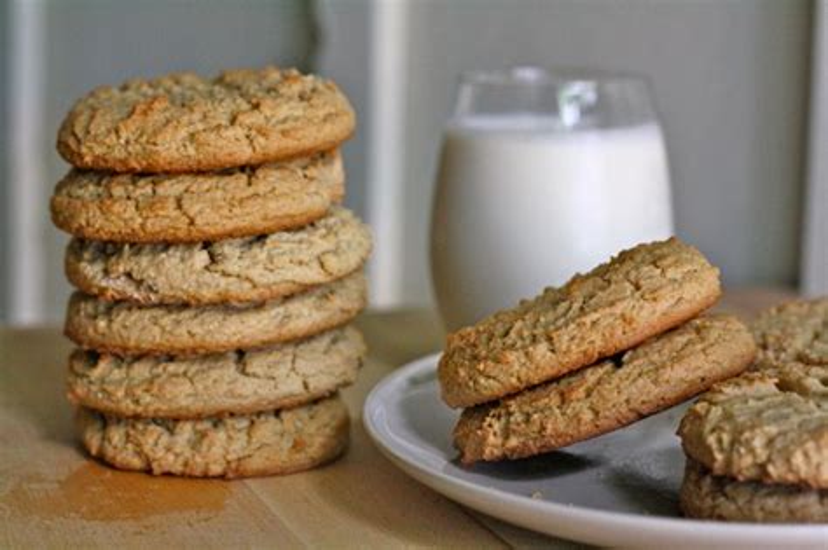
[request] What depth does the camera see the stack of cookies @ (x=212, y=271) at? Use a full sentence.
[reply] In this image, the depth of the stack of cookies @ (x=212, y=271) is roughly 55.9 cm.
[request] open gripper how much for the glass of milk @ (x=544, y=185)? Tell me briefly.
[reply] The glass of milk @ (x=544, y=185) has a width of 9.6 cm.
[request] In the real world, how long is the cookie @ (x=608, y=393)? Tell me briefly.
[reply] Lengthwise, the cookie @ (x=608, y=393) comes in at around 7.6 cm.
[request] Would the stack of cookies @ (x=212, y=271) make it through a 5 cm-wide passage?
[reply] No.
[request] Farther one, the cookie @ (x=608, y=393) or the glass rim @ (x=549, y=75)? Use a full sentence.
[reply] Of the two, the cookie @ (x=608, y=393) and the glass rim @ (x=549, y=75), the farther is the glass rim.
